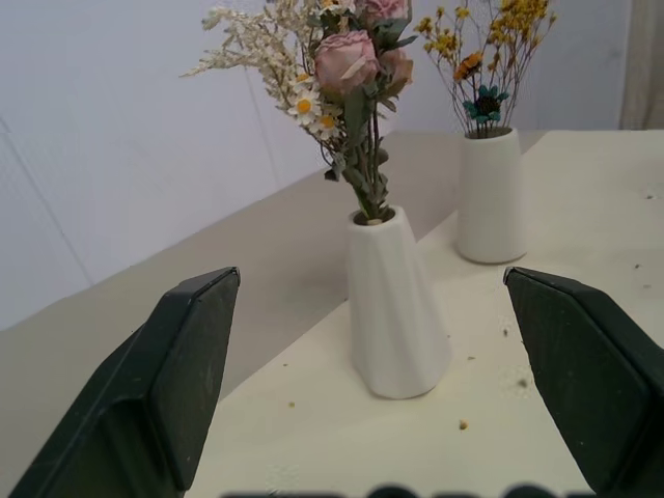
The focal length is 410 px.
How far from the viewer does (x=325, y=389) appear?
35.1 centimetres

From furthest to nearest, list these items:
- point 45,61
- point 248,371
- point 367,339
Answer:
point 45,61, point 248,371, point 367,339

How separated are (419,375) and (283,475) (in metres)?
0.12

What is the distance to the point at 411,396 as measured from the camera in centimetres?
32.5

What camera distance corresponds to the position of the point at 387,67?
10.09 inches

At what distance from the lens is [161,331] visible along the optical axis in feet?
0.23

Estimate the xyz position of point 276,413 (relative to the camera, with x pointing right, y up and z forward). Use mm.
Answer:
(-45, -134, 340)

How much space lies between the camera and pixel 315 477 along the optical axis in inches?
11.12

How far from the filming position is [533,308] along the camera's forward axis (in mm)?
93

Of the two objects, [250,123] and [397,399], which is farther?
[250,123]

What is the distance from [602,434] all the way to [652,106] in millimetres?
1592

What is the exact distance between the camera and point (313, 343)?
405 millimetres

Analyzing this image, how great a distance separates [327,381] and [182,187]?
0.50 metres

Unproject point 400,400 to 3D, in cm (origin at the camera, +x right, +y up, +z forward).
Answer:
(5.6, -11.9, 32.6)

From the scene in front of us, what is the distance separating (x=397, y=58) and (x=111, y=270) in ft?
1.95

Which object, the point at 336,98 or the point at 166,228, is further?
the point at 166,228

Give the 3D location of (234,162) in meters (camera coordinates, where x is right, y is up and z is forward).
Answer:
(-0.184, 0.173, 0.782)

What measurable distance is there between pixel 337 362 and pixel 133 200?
480 millimetres

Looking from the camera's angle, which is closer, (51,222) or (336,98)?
(336,98)

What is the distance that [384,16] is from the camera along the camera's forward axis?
0.24 m

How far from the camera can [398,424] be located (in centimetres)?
30.7

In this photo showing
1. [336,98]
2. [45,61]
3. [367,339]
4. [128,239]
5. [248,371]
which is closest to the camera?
[336,98]

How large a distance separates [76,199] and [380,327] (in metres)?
0.54
